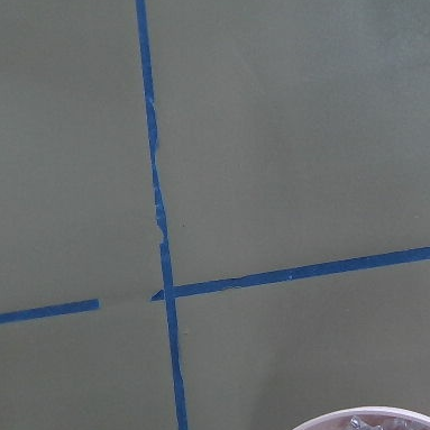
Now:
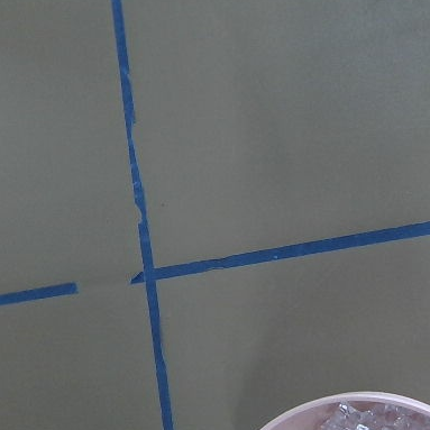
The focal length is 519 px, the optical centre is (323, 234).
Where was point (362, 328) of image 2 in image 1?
[372, 346]
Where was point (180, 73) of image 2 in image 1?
[202, 103]
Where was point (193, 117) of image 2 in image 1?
[214, 144]
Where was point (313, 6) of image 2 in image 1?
[329, 42]
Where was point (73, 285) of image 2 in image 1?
[96, 302]
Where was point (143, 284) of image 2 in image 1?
[162, 301]
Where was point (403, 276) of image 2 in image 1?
[412, 297]
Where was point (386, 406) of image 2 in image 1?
[396, 421]
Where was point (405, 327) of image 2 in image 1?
[414, 346]
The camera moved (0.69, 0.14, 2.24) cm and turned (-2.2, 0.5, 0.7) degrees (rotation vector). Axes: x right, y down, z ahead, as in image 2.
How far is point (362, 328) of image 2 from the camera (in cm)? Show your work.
Same point in image 1: (372, 346)
Lens distortion: small
With the camera's turn undone = (372, 346) rotated by (2.2, -0.5, -0.7) degrees = (368, 325)
Shift in x = 368 − 362 = 6 px, too small to triangulate
Depth by eye ≈ 40.5 cm
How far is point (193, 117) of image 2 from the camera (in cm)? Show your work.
Same point in image 1: (214, 144)
Lens distortion: small
With the camera's turn undone = (214, 144) rotated by (2.2, -0.5, -0.7) degrees = (207, 125)
Shift in x = 207 − 193 = 14 px
Pixels from centre = 207 − 323 = -116 px
Depth = (focal length × move right − pixels from centre × move ahead) / shift = (519 × 0.69 − (-116) × 2.24) / 14 = (358.11 − (-259.84)) / 14 = 617.95 / 14 = 44.1 cm
